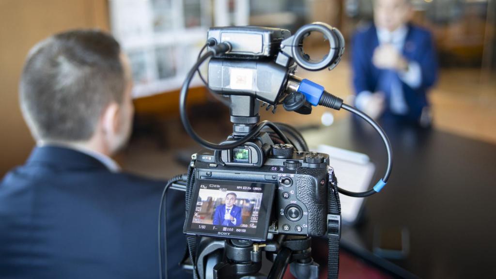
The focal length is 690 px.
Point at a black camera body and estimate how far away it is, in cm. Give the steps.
Location: (274, 187)
Edge pixels: (191, 196), (327, 191)
Span in pixels = √((327 - 191)² + (196 - 191)²) = 136 px
True span ≈ 12.2 cm
Depth = focal length · true span / span in pixels = 690 · 12.2 / 136 = 61.9 cm
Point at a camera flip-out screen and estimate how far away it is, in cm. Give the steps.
Location: (230, 209)
Edge pixels: (189, 211), (271, 208)
Span in pixels = √((271 - 189)² + (211 - 208)²) = 82 px
True span ≈ 7.3 cm
Depth = focal length · true span / span in pixels = 690 · 7.3 / 82 = 61.4 cm
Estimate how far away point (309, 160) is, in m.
0.62
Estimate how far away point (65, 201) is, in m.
0.87
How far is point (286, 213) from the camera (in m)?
0.62
